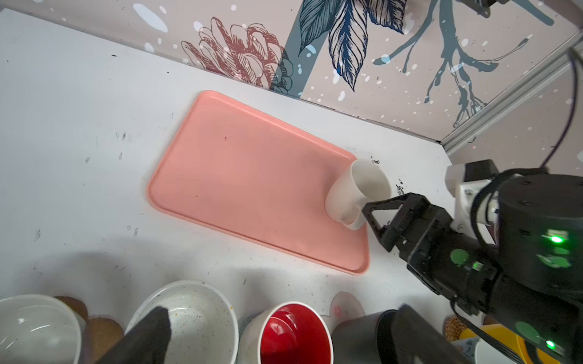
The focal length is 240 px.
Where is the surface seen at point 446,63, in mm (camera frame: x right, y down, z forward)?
(401, -288, 652)

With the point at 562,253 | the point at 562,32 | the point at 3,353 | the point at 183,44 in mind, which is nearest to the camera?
the point at 562,253

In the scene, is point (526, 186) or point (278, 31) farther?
point (278, 31)

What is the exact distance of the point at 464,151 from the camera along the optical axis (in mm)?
843

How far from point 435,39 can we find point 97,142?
2.398 feet

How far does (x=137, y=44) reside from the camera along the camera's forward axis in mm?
506

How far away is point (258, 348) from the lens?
0.235 m

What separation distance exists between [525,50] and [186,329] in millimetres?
919

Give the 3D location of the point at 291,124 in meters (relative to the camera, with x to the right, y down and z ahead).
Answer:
(-0.002, -0.118, 0.539)

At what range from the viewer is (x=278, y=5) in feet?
1.623

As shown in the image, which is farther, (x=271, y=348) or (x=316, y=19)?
(x=316, y=19)

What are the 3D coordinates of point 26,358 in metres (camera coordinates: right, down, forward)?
(-0.243, 0.151, 0.216)

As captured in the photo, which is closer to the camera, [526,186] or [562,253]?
[562,253]

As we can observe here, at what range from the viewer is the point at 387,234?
282mm

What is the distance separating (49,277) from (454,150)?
3.423ft

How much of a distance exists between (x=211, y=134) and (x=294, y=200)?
19.1cm

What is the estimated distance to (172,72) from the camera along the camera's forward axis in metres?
0.488

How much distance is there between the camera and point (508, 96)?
0.729 metres

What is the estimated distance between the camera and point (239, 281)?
0.343m

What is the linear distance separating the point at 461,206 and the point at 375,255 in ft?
0.743

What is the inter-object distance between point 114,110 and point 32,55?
0.506 feet

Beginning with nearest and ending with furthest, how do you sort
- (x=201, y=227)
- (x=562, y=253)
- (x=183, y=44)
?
(x=562, y=253) < (x=201, y=227) < (x=183, y=44)

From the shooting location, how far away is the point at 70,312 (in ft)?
0.606
